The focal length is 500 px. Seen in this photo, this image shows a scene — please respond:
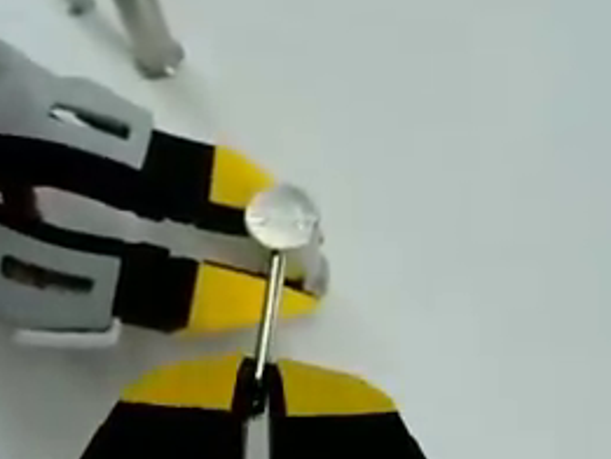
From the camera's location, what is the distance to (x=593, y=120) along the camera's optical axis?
21.2 cm

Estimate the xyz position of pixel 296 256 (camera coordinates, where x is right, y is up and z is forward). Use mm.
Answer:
(-2, -8, 140)

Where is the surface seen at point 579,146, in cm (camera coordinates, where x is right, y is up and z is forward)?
(13.1, 3.3, 20.7)

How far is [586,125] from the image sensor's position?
0.211 metres

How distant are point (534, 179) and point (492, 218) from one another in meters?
0.029

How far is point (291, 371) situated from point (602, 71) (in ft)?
0.748

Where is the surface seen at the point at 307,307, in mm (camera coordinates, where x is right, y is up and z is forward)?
(1, -27, 168)

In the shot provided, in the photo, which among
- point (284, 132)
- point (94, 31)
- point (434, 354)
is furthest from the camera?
point (94, 31)

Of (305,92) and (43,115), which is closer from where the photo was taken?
(43,115)

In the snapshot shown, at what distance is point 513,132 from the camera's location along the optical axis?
211mm

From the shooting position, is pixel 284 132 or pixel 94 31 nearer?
pixel 284 132

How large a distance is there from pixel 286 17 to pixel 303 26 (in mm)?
11

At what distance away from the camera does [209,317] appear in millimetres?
144

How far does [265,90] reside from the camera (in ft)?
0.728

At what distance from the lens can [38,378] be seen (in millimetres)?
175

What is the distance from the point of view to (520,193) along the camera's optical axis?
20.0 centimetres

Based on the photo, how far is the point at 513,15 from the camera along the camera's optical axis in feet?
0.776

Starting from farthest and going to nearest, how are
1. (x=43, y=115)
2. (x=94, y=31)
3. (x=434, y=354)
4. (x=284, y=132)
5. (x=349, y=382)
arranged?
1. (x=94, y=31)
2. (x=284, y=132)
3. (x=434, y=354)
4. (x=43, y=115)
5. (x=349, y=382)

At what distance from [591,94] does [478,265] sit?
115mm

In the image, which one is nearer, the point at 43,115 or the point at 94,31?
the point at 43,115

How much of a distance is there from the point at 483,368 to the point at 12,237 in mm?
165

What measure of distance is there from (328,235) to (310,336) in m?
0.041

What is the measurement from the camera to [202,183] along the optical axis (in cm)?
14.9
